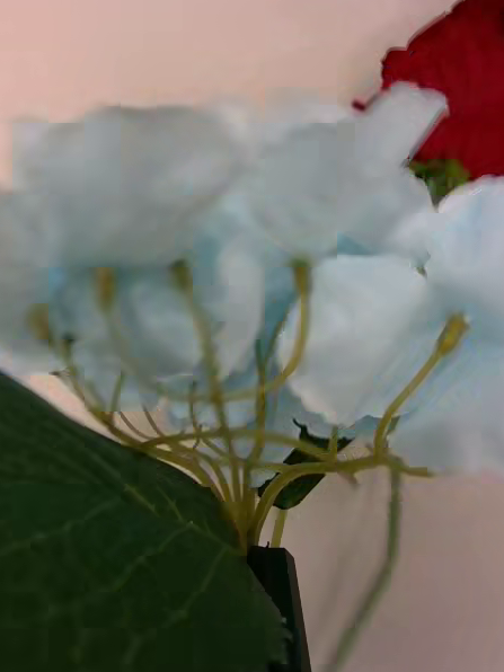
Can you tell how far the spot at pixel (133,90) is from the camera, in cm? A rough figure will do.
23 cm

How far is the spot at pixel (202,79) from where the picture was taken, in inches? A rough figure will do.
9 in

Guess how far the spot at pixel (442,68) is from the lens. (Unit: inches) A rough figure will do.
7 in

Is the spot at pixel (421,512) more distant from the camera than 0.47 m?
no

